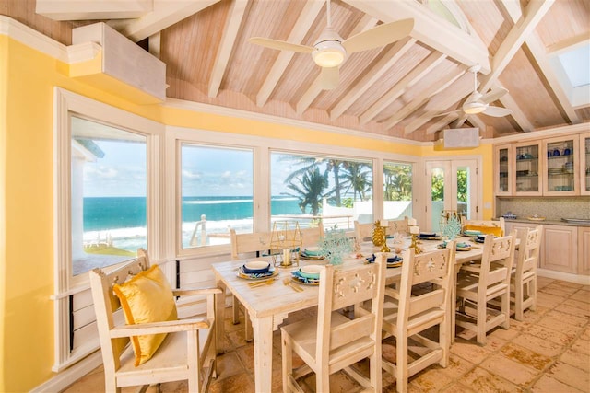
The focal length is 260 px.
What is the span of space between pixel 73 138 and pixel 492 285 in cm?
402

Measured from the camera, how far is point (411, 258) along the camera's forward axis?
1648 mm

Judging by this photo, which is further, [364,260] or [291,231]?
[291,231]

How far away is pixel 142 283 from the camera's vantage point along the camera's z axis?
144cm

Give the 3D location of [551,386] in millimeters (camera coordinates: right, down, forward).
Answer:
(1796, 1329, 1796)

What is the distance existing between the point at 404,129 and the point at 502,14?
7.60 ft

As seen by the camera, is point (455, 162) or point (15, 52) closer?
point (15, 52)

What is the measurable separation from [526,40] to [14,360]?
5.50 metres

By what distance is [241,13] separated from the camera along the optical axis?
2121mm

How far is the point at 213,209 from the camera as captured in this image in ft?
10.6

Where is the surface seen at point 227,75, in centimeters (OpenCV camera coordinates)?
(-78, -140, 296)

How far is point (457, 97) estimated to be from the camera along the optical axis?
3.99 meters

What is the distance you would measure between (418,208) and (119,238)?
4.95 m

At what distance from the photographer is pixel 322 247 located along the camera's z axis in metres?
2.15

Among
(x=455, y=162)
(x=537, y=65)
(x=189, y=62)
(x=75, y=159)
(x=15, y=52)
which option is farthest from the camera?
(x=455, y=162)

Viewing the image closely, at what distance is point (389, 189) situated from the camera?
4910 mm

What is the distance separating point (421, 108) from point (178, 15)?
3891mm

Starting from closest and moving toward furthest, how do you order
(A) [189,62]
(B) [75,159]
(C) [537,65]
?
(B) [75,159] < (A) [189,62] < (C) [537,65]

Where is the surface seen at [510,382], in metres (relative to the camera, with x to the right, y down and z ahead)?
(1.54, 1.33, 1.83)

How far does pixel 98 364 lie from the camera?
2080mm

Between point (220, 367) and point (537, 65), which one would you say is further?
point (537, 65)

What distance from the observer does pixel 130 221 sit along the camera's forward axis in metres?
2.57

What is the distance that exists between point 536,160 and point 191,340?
224 inches
